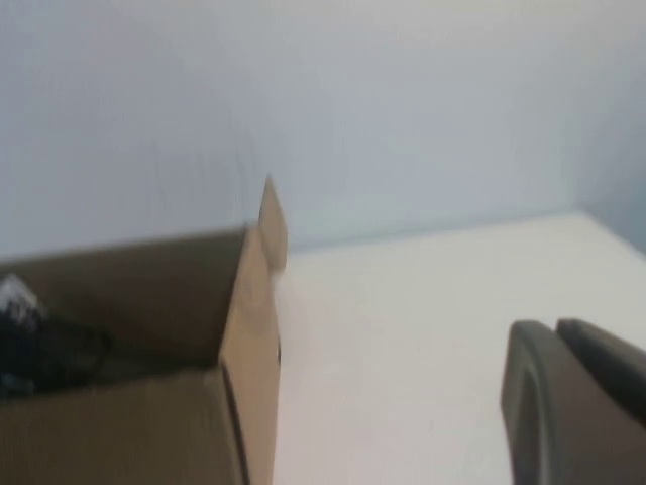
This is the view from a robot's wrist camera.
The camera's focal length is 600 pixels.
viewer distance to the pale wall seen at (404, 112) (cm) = 67.5
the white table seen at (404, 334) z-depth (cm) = 53.9
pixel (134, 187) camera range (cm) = 68.9
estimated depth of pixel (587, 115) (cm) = 69.6
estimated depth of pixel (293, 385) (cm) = 48.8
